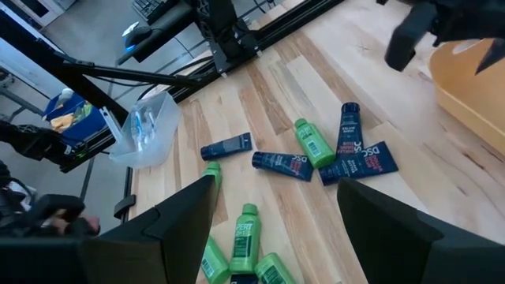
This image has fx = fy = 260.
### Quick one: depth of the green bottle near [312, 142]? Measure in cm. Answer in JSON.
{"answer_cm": 41.0}

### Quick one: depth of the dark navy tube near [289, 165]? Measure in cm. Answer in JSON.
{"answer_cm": 41.7}

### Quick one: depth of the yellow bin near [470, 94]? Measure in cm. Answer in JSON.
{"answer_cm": 36.1}

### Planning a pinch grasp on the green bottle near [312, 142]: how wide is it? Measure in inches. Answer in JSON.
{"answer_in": 1.4}

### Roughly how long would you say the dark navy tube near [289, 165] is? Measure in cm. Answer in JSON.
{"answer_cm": 10.4}

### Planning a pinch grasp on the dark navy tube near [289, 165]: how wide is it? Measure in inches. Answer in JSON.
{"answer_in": 1.3}

